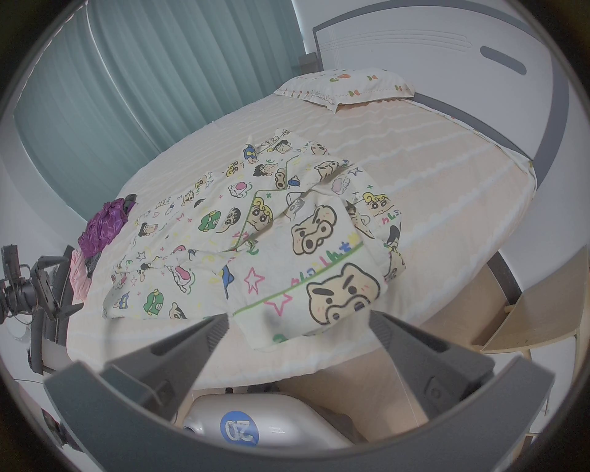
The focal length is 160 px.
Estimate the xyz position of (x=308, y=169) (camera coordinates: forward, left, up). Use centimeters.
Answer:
(24.3, -2.3, 10.7)

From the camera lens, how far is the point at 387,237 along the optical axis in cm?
15.1

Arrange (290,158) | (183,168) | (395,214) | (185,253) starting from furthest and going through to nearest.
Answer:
(183,168) → (290,158) → (185,253) → (395,214)

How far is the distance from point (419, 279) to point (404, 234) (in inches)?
2.19

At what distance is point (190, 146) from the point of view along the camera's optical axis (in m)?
0.692

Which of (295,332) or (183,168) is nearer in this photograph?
(295,332)

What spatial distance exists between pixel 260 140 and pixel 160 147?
1.498 metres

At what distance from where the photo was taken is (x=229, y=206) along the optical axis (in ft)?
0.885

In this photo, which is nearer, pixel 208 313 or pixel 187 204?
pixel 208 313

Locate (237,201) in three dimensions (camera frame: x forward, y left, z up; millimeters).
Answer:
(264, 99, 61)

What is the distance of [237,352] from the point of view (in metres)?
0.145

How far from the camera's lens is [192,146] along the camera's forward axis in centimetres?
67.7

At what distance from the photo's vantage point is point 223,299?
0.573 feet

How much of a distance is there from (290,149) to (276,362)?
0.358 meters

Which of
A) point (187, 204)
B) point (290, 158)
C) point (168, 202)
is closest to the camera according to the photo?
point (290, 158)

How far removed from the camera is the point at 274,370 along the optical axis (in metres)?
0.138

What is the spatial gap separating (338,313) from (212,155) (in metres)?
0.582

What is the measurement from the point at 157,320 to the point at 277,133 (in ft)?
1.597

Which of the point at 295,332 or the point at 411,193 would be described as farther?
the point at 411,193

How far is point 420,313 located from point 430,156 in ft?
0.946

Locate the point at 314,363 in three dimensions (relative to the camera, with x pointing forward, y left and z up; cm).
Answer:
(13.7, -2.1, -13.1)

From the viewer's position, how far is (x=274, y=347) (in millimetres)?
143

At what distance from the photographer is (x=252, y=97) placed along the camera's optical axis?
1137mm
